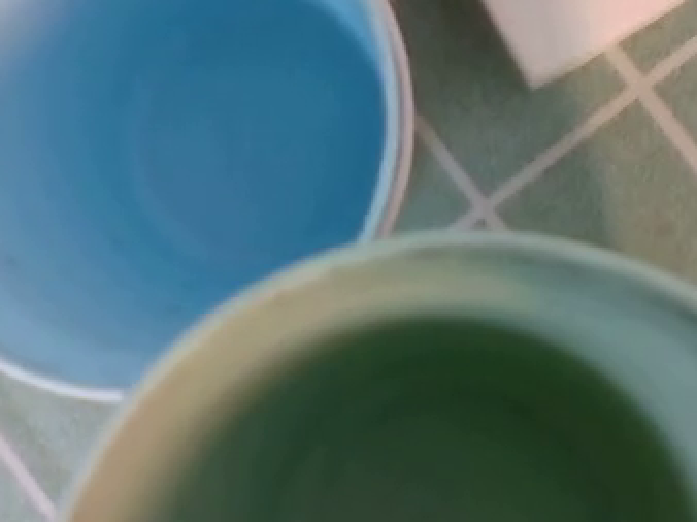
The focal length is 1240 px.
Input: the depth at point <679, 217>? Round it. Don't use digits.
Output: Ten inches.
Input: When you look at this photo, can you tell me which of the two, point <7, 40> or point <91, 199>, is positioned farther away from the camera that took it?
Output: Point <91, 199>.
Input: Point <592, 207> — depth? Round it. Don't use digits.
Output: Ten inches.
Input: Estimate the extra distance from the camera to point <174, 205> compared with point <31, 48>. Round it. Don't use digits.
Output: Two inches.
